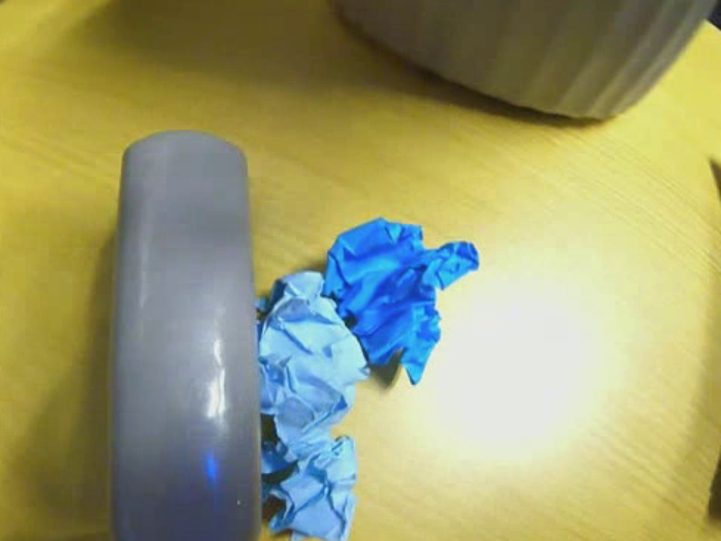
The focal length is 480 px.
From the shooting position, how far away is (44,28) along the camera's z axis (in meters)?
0.21

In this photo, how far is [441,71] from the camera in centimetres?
20.8

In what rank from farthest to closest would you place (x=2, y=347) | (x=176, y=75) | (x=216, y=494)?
1. (x=176, y=75)
2. (x=2, y=347)
3. (x=216, y=494)

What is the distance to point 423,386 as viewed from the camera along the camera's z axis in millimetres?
161

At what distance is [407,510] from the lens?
0.473 ft

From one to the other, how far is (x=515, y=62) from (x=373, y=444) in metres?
0.18

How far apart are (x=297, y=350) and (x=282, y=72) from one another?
15.4 cm

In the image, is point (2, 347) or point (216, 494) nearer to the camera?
point (216, 494)

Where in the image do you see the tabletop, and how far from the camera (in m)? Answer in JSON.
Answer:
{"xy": [516, 366], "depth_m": 0.170}

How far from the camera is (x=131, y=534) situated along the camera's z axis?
74mm

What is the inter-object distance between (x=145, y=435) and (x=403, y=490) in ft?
0.33

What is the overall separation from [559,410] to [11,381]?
21.3 centimetres

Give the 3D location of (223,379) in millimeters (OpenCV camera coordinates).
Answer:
(-29, 27, 95)

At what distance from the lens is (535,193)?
20.2 centimetres

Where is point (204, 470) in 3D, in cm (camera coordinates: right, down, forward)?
(-3.0, 4.6, 8.3)

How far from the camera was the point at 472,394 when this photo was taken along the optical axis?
0.536ft

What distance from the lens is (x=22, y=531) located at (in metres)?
0.11

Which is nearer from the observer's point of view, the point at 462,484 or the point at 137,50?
the point at 462,484
